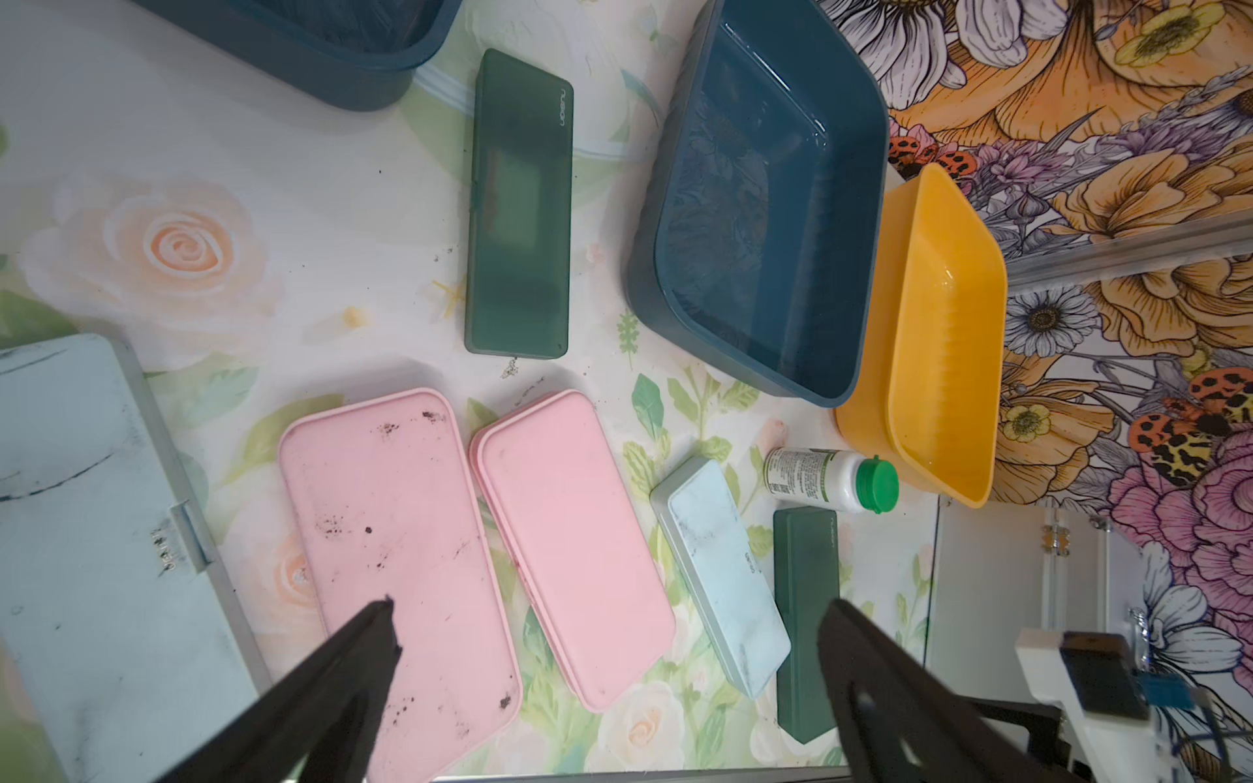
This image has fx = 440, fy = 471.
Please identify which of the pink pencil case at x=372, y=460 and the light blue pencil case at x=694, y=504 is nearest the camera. The pink pencil case, by the look of it.
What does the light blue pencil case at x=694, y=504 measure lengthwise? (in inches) Roughly 7.8in.
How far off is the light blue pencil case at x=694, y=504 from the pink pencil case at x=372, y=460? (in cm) The distance is about 23.4cm.
